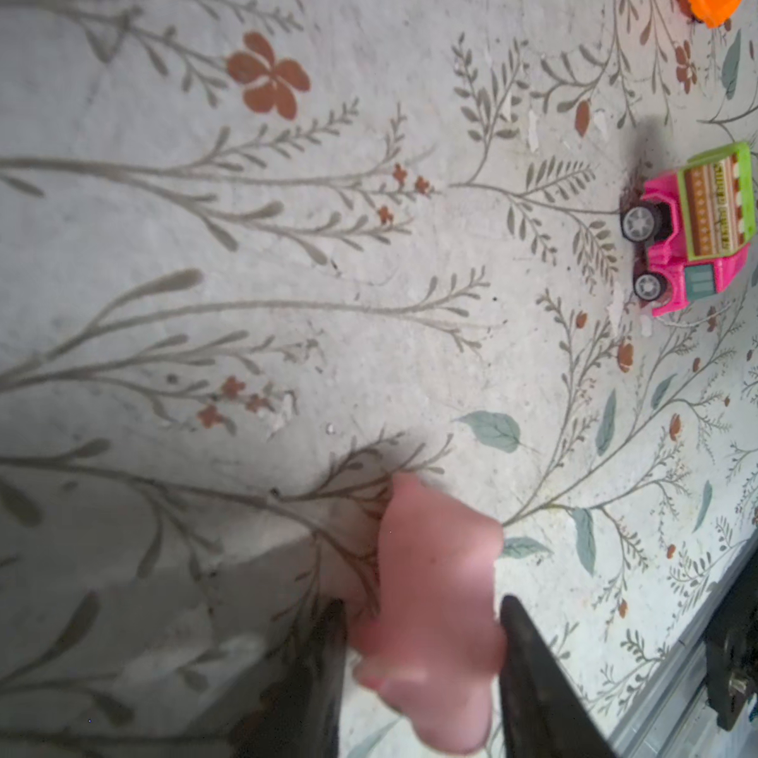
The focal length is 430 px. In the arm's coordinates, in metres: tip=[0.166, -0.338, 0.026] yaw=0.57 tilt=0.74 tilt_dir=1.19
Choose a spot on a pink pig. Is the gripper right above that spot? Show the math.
Pink pig: pixel (443, 630)
Going straight down, the gripper lands at: (417, 625)
Gap right in the image ≈ -0.005 m (as if seen from straight overhead; perspective puts the point's pixel right of the landing spot)
Gap up in the image ≈ 0.008 m
Image right, in the arm's axes = (cos(yaw), sin(yaw)) = (cos(0.57), sin(0.57)) = (0.842, 0.540)
Image up, in the arm's axes = (-sin(yaw), cos(yaw)) = (-0.540, 0.842)
Move = gap right × image right + gap up × image up = -0.005 × (0.842, 0.540) + 0.008 × (-0.540, 0.842) = (-0.009, 0.004) m
Target = tip + move = (0.166, -0.338) + (-0.009, 0.004) = (0.157, -0.334) m
Length of the move = √((-0.009)² + 0.004²) = 0.010 m
Lined up (within 0.02 m)? 0.010 < 0.02, so yes
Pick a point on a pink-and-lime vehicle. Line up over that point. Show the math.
Pink-and-lime vehicle: pixel (692, 225)
Going straight down, the gripper lands at: (417, 625)
Gap right in the image ≈ 0.105 m
Gap up in the image ≈ 0.095 m
Image right, in the arm's axes = (cos(yaw), sin(yaw)) = (cos(0.57), sin(0.57)) = (0.842, 0.540)
Image up, in the arm's axes = (-sin(yaw), cos(yaw)) = (-0.540, 0.842)
Move = gap right × image right + gap up × image up = 0.105 × (0.842, 0.540) + 0.095 × (-0.540, 0.842) = (0.037, 0.137) m
Target = tip + move = (0.166, -0.338) + (0.037, 0.137) = (0.203, -0.201) m
Length of the move = √(0.037² + 0.137²) = 0.142 m
Lined up before the move (within 0.02 m)? 0.142 ≥ 0.02, so no
